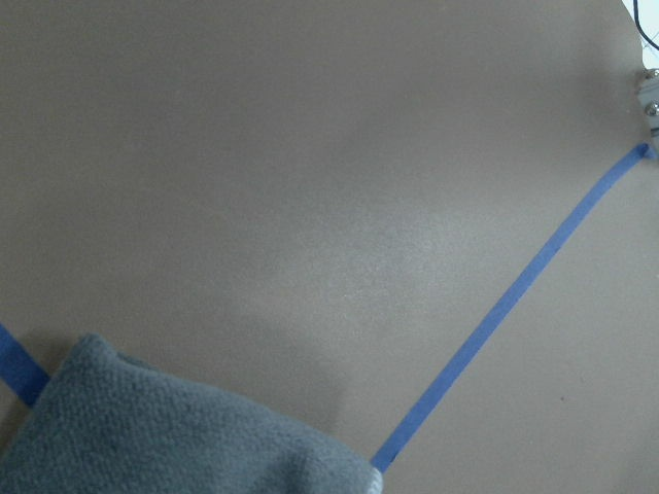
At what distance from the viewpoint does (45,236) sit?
15.8 centimetres

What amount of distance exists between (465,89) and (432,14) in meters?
0.041

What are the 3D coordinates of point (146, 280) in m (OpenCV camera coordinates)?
(-0.066, 0.011, 0.173)

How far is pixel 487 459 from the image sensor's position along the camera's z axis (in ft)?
0.812

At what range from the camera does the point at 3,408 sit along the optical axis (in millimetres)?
150

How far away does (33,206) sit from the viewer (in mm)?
157

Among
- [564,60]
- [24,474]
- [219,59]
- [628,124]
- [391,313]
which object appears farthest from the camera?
[628,124]

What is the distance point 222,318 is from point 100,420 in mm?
53

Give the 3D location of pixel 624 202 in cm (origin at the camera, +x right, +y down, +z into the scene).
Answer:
(19.6, -3.1, 31.7)

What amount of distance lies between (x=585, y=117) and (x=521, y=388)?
17.4 centimetres

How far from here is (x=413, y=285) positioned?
23.0 cm

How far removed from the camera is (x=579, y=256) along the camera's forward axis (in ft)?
0.957

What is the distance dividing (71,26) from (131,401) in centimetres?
13.2

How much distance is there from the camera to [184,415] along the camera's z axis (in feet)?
0.566

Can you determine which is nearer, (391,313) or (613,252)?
(391,313)

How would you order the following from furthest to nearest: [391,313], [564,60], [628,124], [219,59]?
1. [628,124]
2. [564,60]
3. [391,313]
4. [219,59]

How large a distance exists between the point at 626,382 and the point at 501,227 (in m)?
0.147

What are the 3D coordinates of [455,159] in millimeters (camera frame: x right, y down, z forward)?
(65, -47, 247)

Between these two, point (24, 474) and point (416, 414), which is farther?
point (416, 414)

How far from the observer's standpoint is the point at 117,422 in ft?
0.533

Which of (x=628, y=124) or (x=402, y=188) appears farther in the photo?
(x=628, y=124)

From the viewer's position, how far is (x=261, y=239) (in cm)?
19.4

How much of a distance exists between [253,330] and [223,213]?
4.8 centimetres
